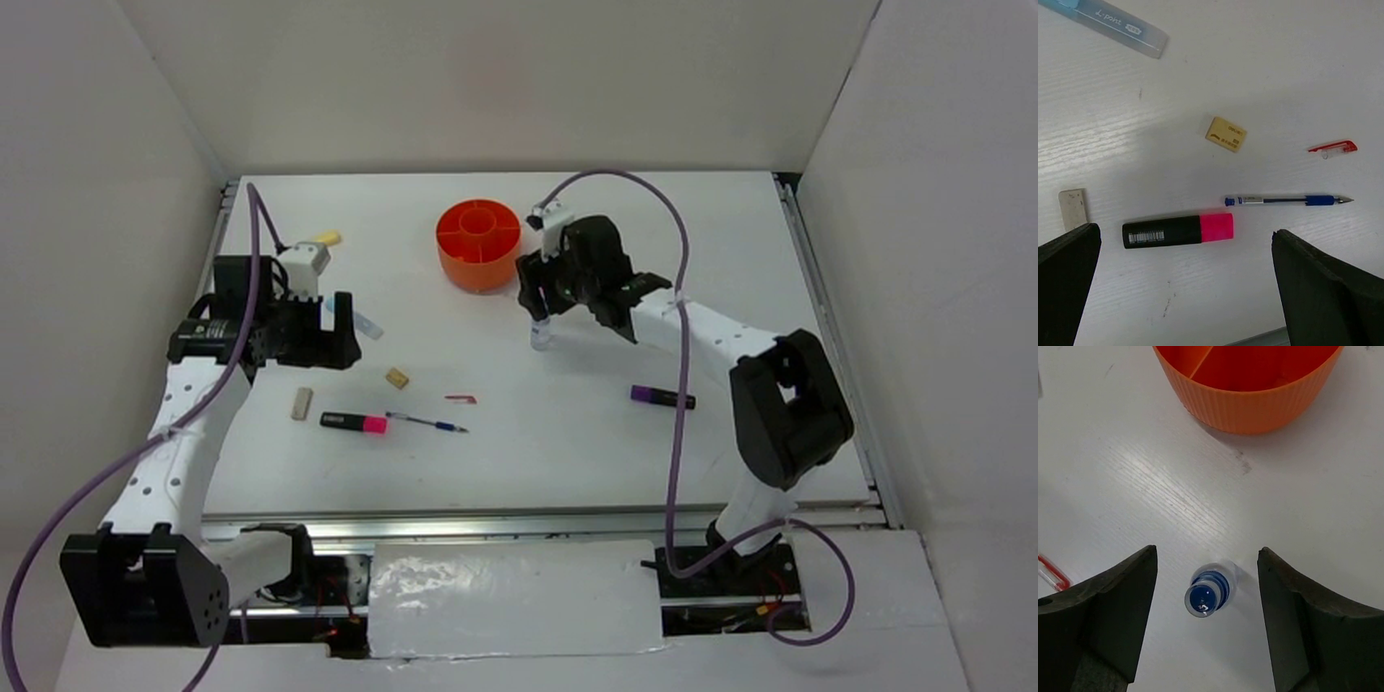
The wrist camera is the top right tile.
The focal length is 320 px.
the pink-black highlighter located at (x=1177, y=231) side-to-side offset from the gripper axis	left: 0.5 inches
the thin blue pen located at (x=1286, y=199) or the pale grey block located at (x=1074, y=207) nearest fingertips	the pale grey block
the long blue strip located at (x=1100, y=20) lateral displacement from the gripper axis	left: 2.9 inches
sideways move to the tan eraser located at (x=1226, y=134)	right: 1.2 inches
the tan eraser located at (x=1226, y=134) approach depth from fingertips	5.8 inches
